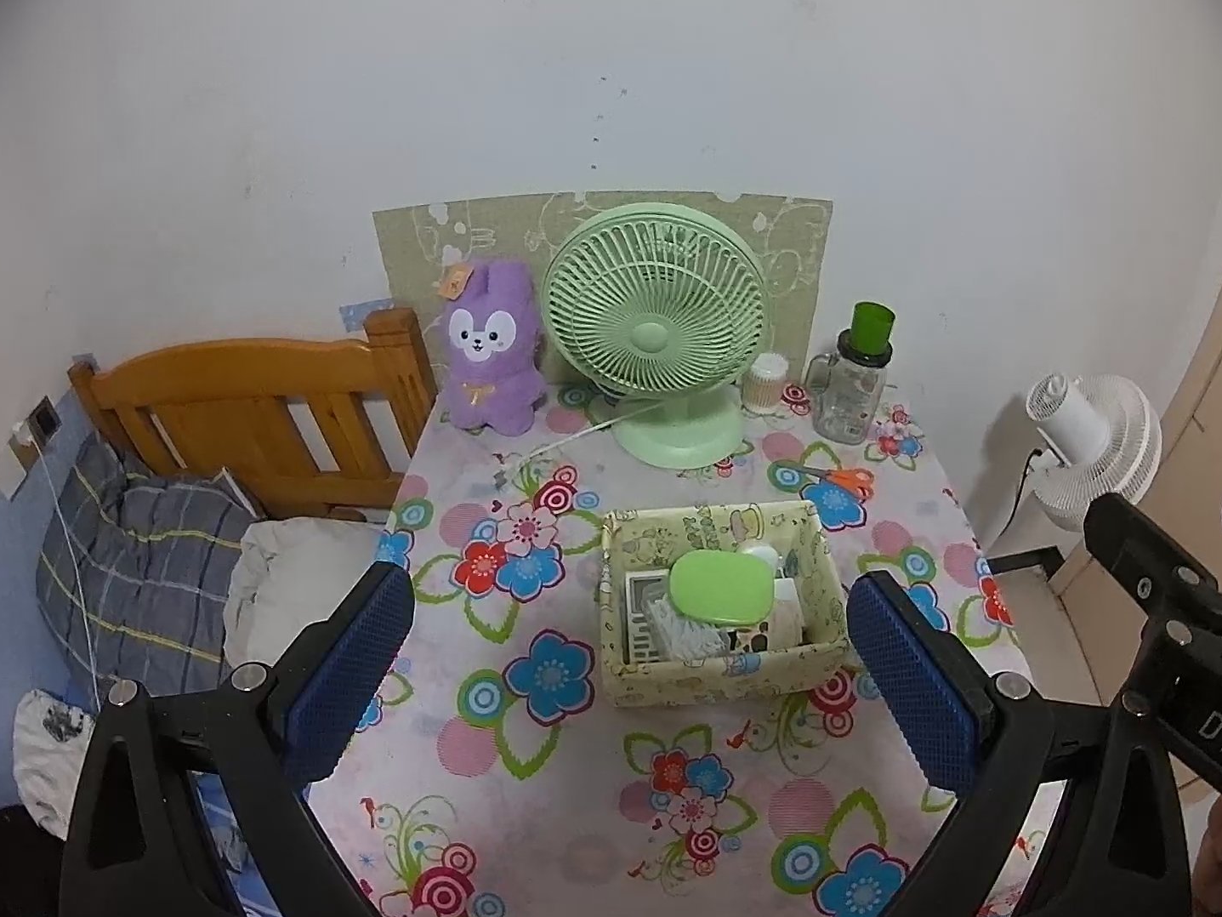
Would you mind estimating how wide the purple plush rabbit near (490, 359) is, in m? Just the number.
0.120
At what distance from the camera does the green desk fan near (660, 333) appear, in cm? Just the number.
46.6
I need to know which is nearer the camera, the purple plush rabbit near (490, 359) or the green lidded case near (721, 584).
green lidded case
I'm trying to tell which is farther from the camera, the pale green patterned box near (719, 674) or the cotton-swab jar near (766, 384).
cotton-swab jar
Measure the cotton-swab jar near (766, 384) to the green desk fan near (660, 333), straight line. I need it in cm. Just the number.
26.4
